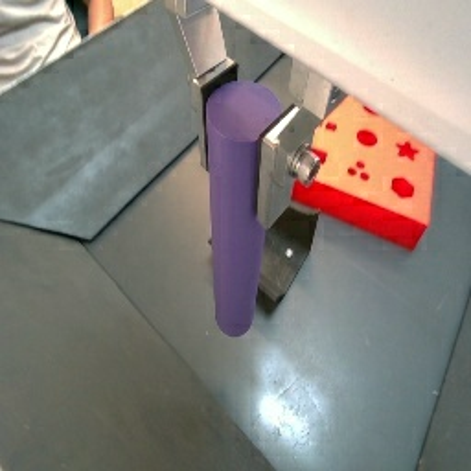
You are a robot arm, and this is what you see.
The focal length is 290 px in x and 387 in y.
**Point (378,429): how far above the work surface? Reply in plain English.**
Relative to the work surface, the height of point (378,429) is 0.0 centimeters.

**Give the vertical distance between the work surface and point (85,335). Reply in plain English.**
Relative to the work surface, the height of point (85,335) is 7.4 centimeters.

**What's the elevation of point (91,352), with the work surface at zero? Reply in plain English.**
Relative to the work surface, the height of point (91,352) is 7.8 centimeters.

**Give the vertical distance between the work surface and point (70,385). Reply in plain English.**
Relative to the work surface, the height of point (70,385) is 10.3 centimeters.

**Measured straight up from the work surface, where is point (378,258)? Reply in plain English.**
Point (378,258) is 0.0 centimeters above the work surface.

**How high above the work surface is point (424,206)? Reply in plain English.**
Point (424,206) is 5.0 centimeters above the work surface.

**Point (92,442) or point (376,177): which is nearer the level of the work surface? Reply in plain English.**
Of point (92,442) and point (376,177), point (376,177) is lower.

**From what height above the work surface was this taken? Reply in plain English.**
The lens's height over the work surface is 38.1 centimeters.

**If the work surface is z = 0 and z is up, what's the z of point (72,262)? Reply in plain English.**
Relative to the work surface, the height of point (72,262) is 3.7 centimeters.

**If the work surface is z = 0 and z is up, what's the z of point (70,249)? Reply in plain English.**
Measured up from the work surface, point (70,249) is at 2.7 centimeters.

